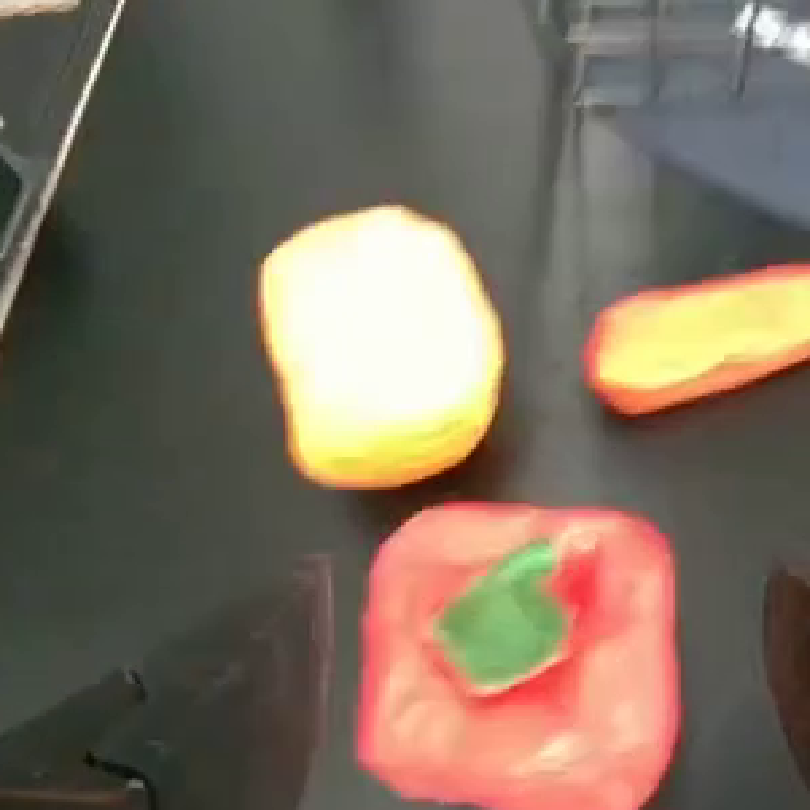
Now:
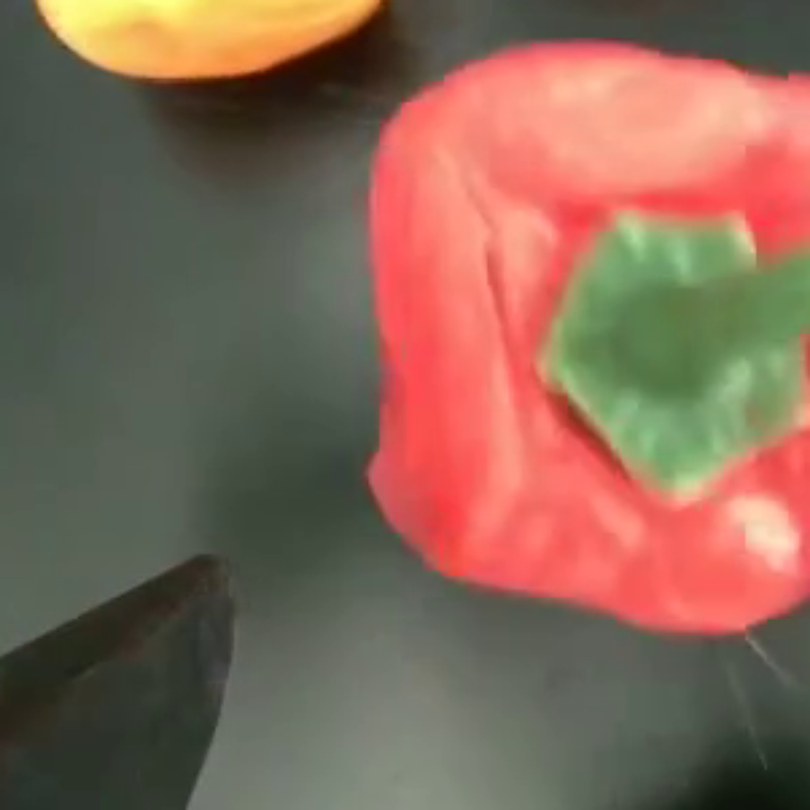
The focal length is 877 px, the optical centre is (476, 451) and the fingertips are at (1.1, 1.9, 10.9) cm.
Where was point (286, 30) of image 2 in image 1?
[420, 465]
